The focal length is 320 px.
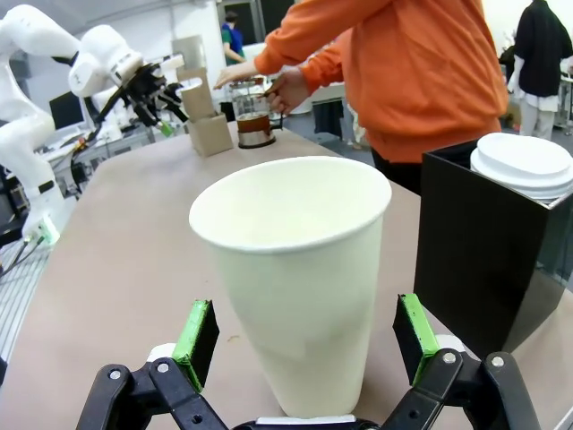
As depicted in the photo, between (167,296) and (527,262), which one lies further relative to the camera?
(167,296)

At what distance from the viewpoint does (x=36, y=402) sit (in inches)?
8.45

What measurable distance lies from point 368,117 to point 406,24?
0.681 ft

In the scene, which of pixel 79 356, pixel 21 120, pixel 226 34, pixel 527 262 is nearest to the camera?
pixel 527 262

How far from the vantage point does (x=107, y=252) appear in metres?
0.46

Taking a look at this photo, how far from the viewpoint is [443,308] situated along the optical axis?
24.8 centimetres

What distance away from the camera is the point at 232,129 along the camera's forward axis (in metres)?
1.04

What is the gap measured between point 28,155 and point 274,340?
953 millimetres

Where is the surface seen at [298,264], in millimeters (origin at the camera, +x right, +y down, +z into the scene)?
(4, 15, 109)

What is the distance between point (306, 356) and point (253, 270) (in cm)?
5.7

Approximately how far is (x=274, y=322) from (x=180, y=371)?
0.150 feet

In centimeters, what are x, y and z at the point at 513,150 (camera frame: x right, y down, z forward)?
(16.2, -5.0, 19.0)

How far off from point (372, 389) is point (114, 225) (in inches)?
20.00

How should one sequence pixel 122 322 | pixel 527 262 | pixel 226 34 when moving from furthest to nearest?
pixel 226 34 > pixel 122 322 > pixel 527 262

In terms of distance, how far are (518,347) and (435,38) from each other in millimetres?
489

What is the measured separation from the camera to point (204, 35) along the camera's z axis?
563.6cm

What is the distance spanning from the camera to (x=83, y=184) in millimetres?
2124

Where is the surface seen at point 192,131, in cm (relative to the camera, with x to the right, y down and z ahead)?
(-24.8, -23.5, 81.0)

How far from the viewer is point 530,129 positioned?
74.19 inches

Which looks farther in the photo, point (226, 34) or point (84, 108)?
point (226, 34)

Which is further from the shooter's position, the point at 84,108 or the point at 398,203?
the point at 84,108

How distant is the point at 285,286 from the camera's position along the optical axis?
0.12m

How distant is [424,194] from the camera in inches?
9.17
